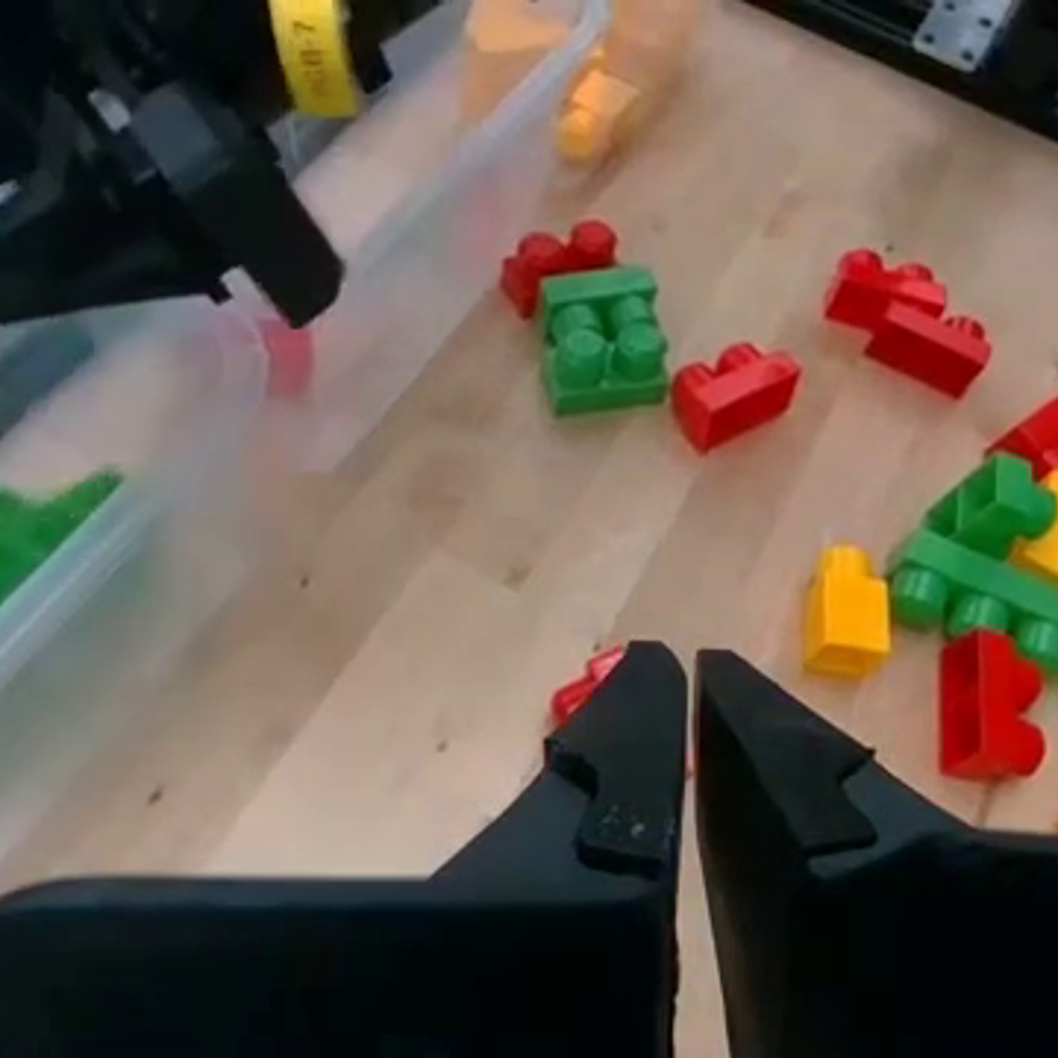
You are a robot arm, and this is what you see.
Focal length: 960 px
Find the true width of the red block @ (988, 677). Answer in centimetres.

Approximately 3.9 centimeters

how long is the red block @ (988, 677) actually, not in the image
Answer in centimetres.

Approximately 6.5 centimeters

To pick up the yellow block @ (844, 615), how wide is it across? Answer in centimetres.

Approximately 3.6 centimeters

How long is the yellow block @ (844, 615) at its longest point? Answer in centimetres.

Approximately 5.9 centimeters

How far is the green block @ (956, 586) from me, looking through this camera? Answer in centimetres.

Approximately 45.4 centimeters

Depth estimate for the red block @ (988, 677), please. Answer in centimetres.

Approximately 42.9 centimeters

